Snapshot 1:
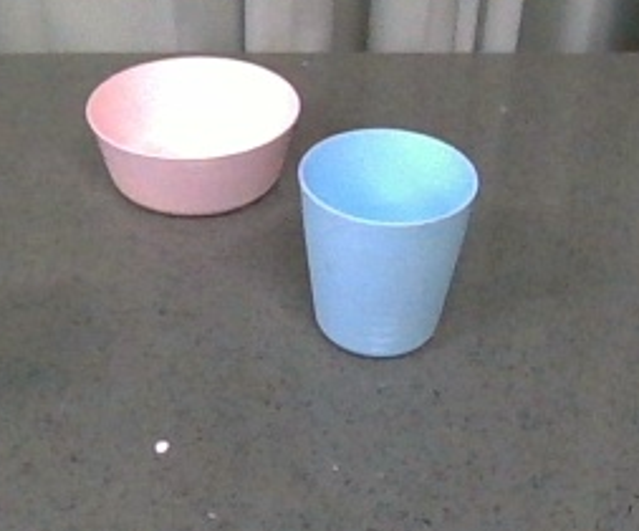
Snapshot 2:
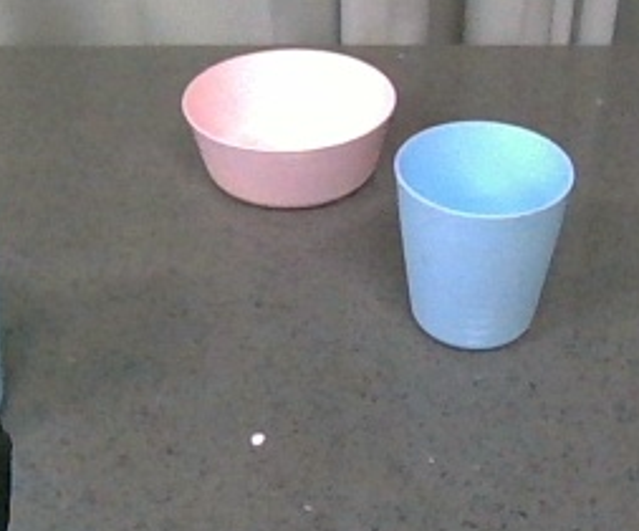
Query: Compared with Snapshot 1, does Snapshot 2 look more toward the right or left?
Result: left
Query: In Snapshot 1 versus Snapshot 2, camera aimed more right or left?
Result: right
